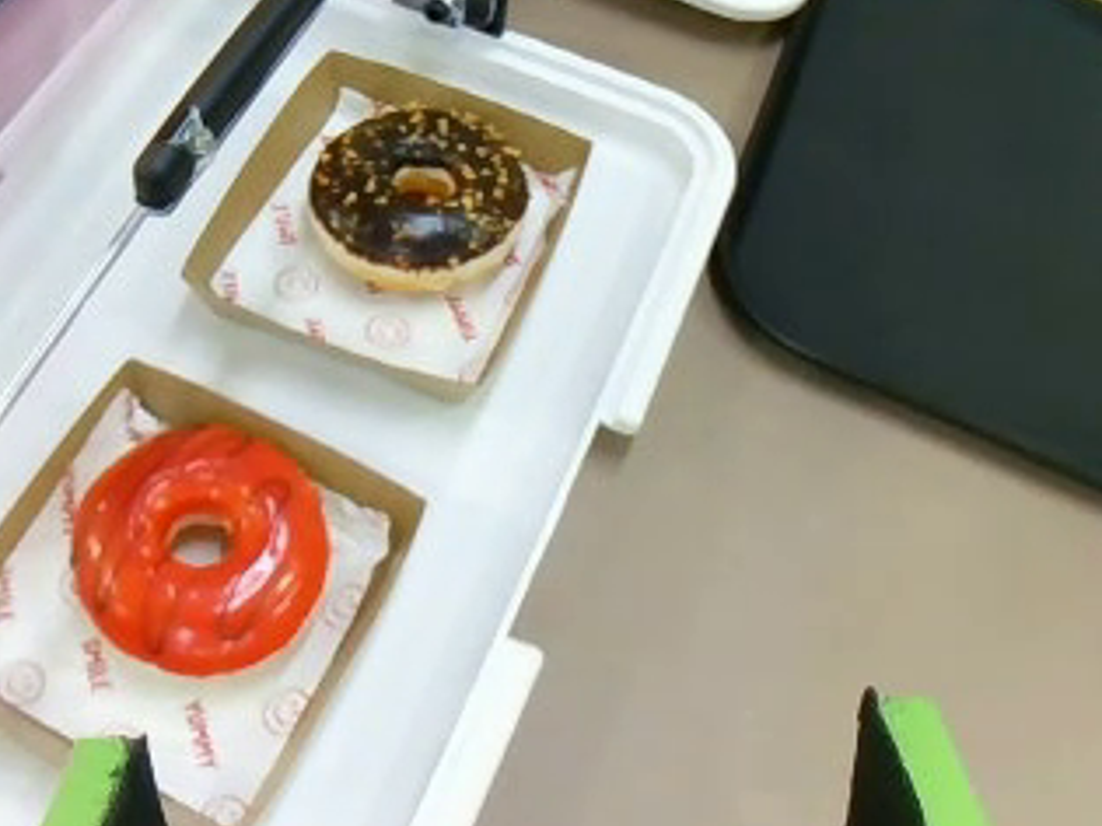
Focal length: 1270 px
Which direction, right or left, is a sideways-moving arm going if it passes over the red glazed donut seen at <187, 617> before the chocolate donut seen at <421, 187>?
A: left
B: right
B
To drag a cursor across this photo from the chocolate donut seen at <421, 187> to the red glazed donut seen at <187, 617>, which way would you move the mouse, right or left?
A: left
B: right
A
